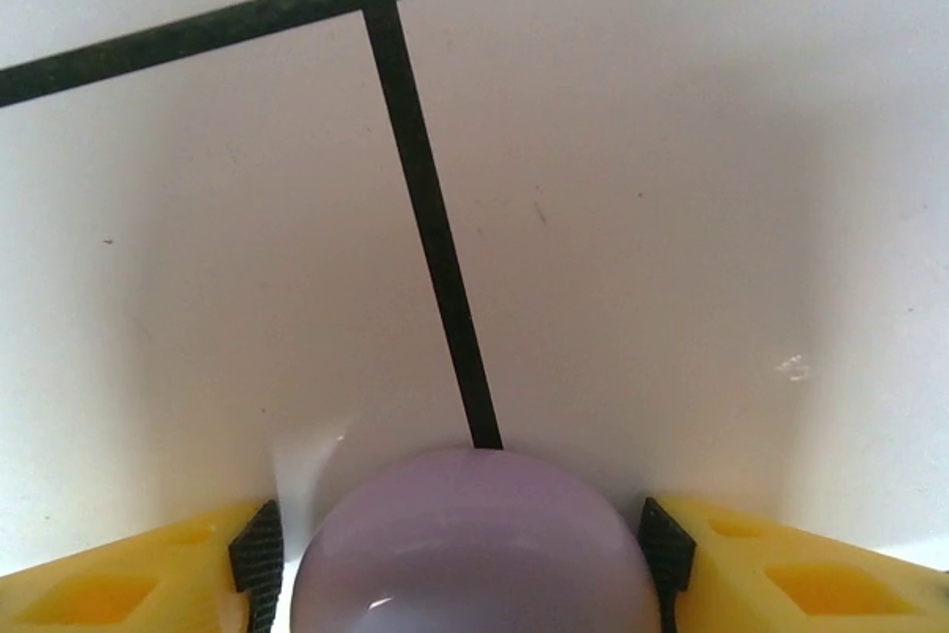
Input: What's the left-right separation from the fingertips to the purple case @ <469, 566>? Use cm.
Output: Right 0.1 centimeters.
